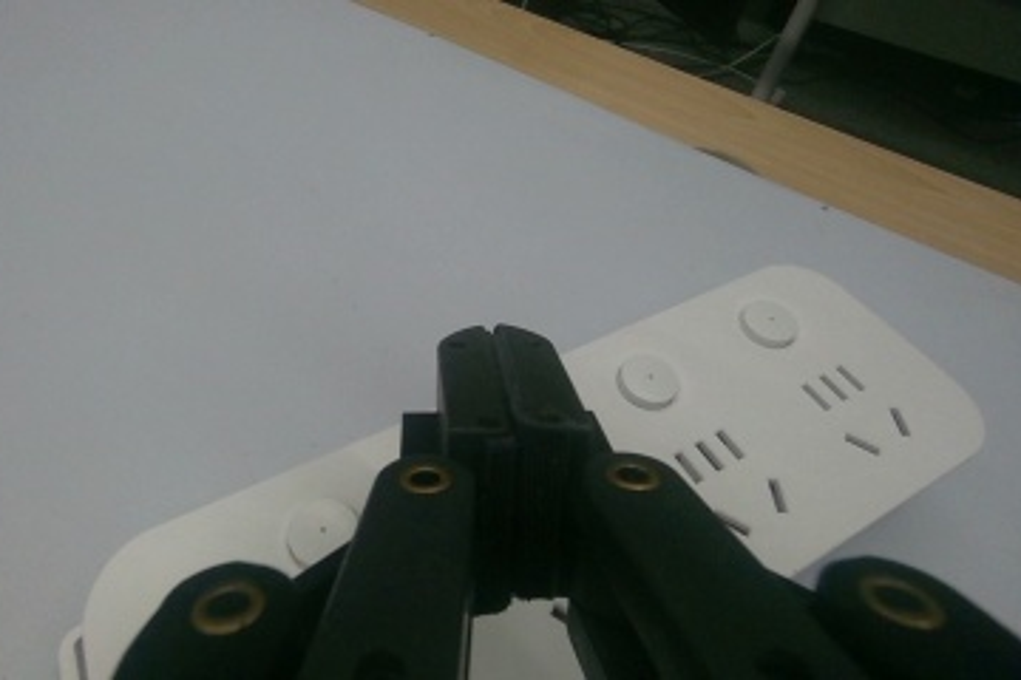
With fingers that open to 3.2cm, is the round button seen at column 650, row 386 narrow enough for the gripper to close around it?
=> yes
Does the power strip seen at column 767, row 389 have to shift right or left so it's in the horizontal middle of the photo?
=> left
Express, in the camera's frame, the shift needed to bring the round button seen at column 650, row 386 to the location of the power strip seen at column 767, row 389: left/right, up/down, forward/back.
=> right: 3.0cm / down: 0.1cm / forward: 0.3cm
